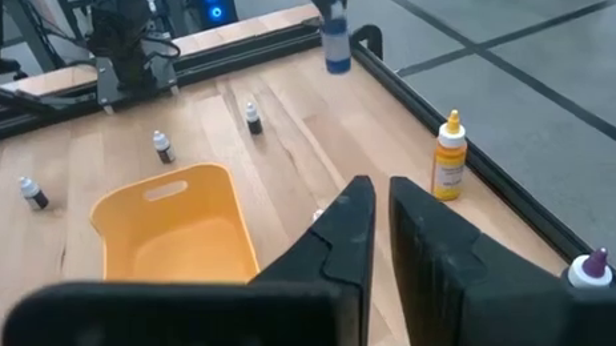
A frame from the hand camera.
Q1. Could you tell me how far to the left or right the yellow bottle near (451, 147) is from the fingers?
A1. 4.4 inches to the right

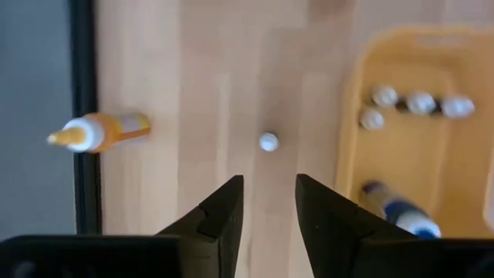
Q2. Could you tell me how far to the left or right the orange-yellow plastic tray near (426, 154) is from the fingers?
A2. 7.4 inches to the right

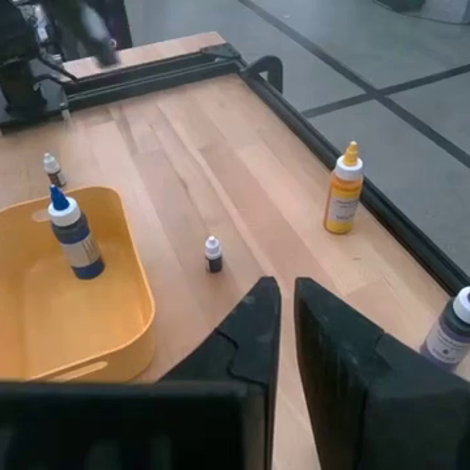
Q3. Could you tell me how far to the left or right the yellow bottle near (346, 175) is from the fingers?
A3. 3.8 inches to the right

